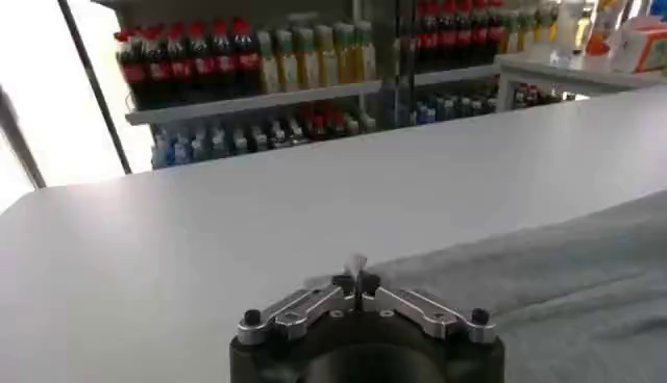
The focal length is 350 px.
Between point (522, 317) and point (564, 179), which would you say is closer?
point (522, 317)

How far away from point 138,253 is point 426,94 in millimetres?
1472

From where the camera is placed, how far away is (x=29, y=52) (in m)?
1.48

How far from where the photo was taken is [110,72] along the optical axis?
4.978 feet

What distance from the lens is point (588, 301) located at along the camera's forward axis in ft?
0.74

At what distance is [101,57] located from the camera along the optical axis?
147.5cm

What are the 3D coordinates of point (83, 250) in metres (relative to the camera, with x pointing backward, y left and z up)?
(-0.329, 0.242, -0.052)

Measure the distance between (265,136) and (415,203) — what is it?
3.338 feet

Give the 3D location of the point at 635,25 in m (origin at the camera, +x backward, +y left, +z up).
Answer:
(-0.862, -0.756, 0.429)

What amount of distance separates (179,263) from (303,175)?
191 mm

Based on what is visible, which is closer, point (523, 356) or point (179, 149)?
point (523, 356)

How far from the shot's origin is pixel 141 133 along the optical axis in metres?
1.69

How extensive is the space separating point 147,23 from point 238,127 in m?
0.50

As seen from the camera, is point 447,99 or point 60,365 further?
point 447,99

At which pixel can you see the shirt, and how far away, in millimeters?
(552, 281), 249 millimeters

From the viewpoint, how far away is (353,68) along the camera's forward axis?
49.78 inches

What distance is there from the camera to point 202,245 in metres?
0.32

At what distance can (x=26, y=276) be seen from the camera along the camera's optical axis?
299mm
